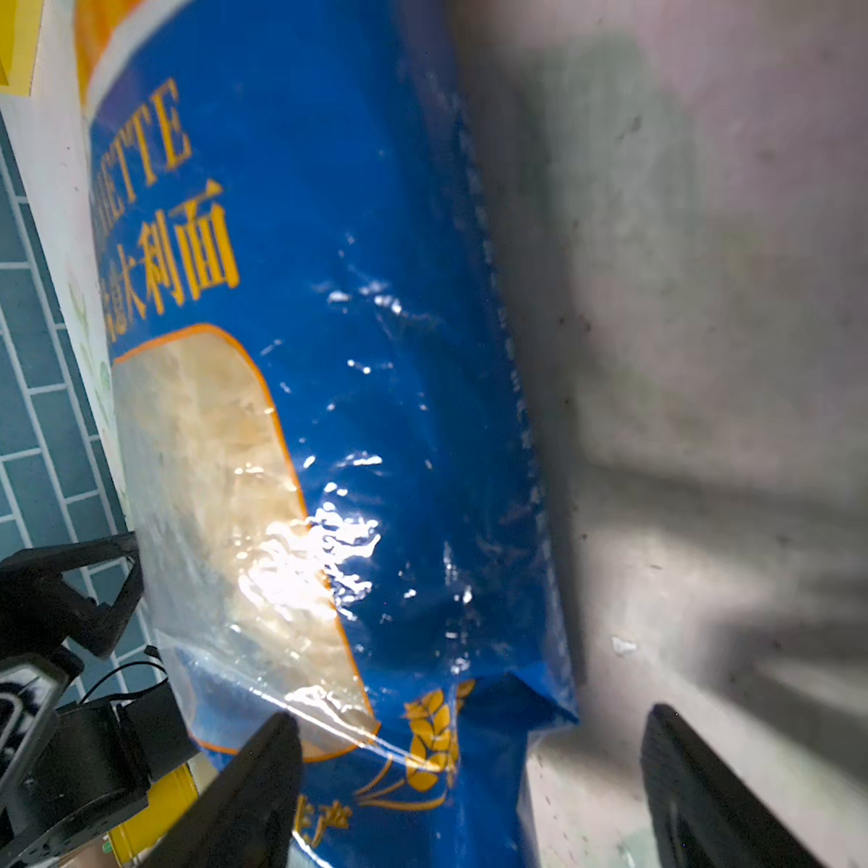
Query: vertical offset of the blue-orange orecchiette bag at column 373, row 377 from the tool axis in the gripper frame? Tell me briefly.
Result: 61 millimetres up in the wrist view.
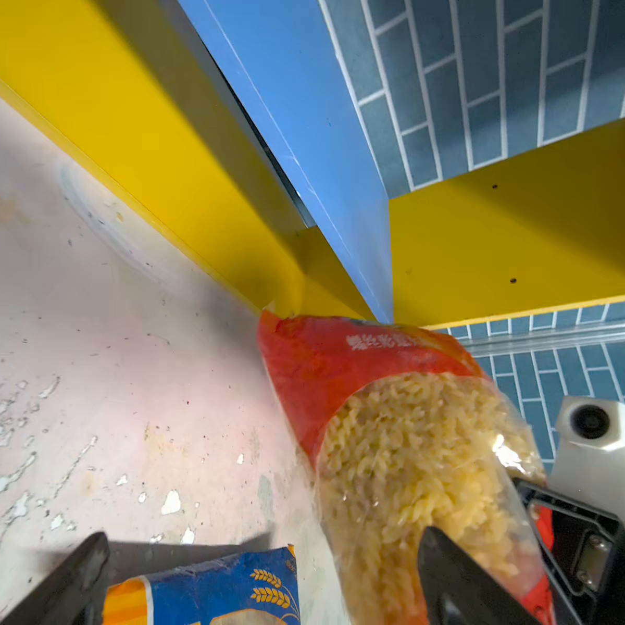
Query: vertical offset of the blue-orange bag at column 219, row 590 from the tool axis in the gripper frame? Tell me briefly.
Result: 201 millimetres down in the wrist view.
